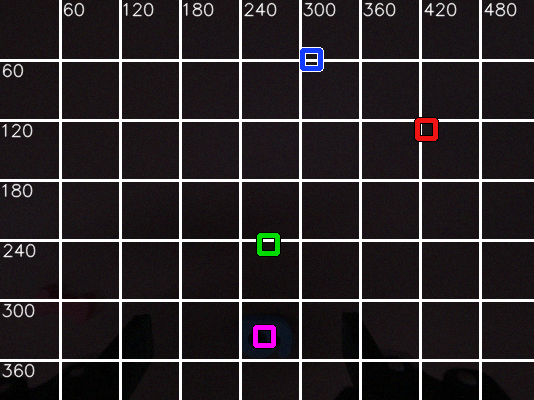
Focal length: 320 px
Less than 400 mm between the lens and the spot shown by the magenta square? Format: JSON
{"answer": true}

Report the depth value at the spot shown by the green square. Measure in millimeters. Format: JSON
{"answer_mm": 196}

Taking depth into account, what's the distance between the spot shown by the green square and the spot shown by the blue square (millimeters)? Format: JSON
{"answer_mm": 111}

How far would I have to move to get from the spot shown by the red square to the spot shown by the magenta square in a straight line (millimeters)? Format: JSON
{"answer_mm": 160}

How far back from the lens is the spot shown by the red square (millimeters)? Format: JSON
{"answer_mm": 192}

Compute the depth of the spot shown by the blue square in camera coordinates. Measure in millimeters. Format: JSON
{"answer_mm": 187}

